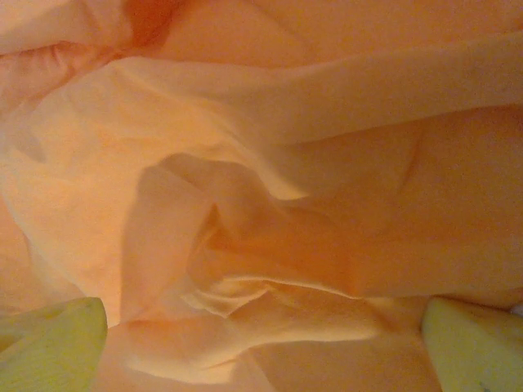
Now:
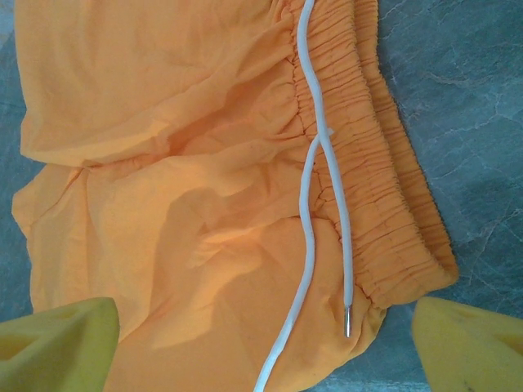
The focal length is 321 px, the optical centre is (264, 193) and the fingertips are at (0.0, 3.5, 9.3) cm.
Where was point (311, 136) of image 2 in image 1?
out of view
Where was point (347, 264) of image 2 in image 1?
out of view
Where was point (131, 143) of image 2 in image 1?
[26, 12]
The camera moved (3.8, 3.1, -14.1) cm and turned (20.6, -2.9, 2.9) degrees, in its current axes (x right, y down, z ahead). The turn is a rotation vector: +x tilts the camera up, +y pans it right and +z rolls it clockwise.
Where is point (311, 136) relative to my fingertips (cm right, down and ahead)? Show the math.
In image 1: out of view, so can't triangulate
Depth by eye ≈ 18.3 cm
Right of the camera = (x - centre x) × depth / focal length = (311 - 264) × 18.3 / 321 = 2.7 cm
Down from the camera = (y - centre y) × depth / focal length = (136 - 193) × 18.3 / 321 = -3.2 cm
Offset = (right, down, depth) - fingertips = (2.7, -3.2, 18.3) - (0.0, 3.5, 9.3) = (2.7, -6.7, 9.0) cm
Between the fingers? no
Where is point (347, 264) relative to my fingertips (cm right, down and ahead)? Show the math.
In image 1: out of view, so can't triangulate
Depth by eye ≈ 15.9 cm
Right of the camera = (x - centre x) × depth / focal length = (347 - 264) × 15.9 / 321 = 4.1 cm
Down from the camera = (y - centre y) × depth / focal length = (264 - 193) × 15.9 / 321 = 3.5 cm
Offset = (right, down, depth) - fingertips = (4.1, 3.5, 15.9) - (0.0, 3.5, 9.3) = (4.1, 0.0, 6.6) cm
Between the fingers? no
